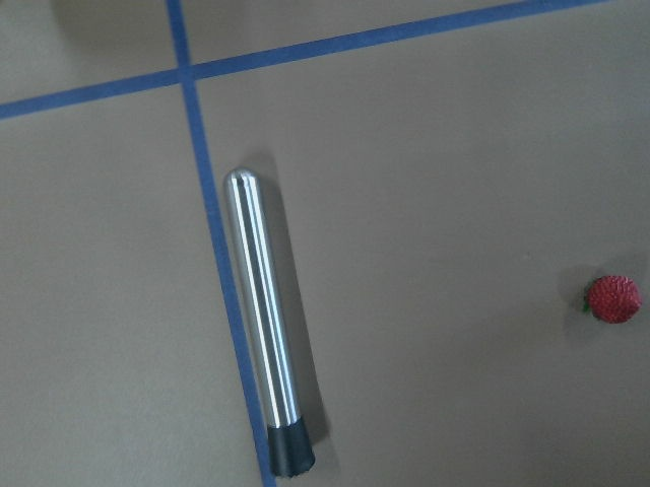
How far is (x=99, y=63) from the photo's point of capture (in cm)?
31.7

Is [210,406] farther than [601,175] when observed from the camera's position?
Yes

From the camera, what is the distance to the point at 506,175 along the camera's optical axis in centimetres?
31.5

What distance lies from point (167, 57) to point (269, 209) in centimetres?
12.2

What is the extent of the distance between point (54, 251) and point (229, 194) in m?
0.137

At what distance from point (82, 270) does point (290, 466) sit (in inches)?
7.88

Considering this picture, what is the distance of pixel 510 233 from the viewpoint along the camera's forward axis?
0.320 metres

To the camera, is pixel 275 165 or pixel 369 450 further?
pixel 369 450

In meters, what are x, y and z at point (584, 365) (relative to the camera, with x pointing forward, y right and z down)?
(0.328, 0.180, 0.083)

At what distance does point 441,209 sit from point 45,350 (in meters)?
0.302

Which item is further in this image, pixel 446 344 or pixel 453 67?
pixel 446 344

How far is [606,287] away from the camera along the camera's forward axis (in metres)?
0.303

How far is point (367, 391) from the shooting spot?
338mm

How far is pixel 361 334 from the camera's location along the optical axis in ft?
1.092

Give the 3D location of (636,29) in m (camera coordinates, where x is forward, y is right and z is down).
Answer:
(0.301, 0.199, -0.139)

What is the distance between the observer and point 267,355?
1.048ft

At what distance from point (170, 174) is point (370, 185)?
0.137 meters

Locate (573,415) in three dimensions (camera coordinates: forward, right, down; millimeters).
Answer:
(333, 175, 120)

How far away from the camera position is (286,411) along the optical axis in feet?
1.052

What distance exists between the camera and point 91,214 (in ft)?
1.085
